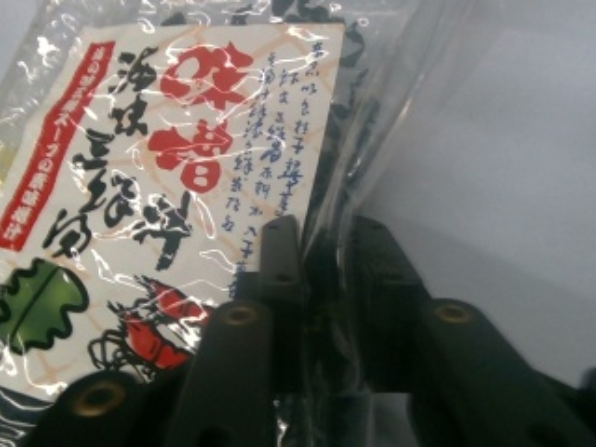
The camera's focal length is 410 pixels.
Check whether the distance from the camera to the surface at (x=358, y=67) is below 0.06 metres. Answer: No
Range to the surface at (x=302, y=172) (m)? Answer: 0.109 metres
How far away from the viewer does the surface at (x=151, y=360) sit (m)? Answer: 0.090 metres
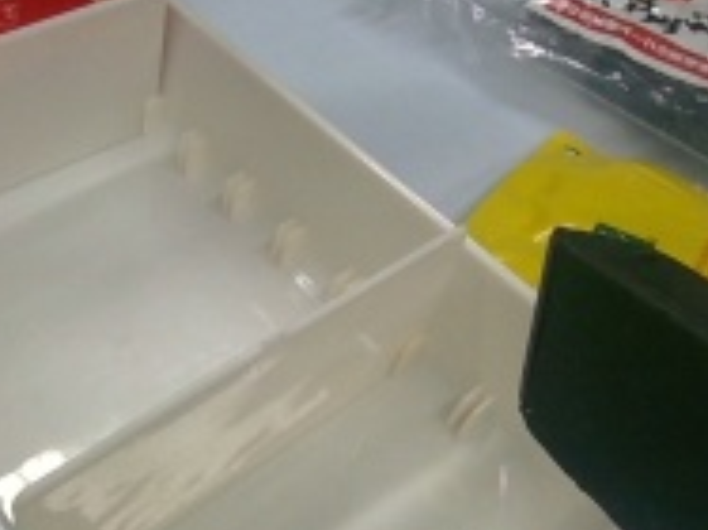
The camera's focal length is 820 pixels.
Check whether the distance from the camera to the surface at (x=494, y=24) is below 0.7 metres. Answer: Yes
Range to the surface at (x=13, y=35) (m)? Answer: 0.219 metres
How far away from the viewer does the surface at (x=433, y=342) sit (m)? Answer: 0.237 metres
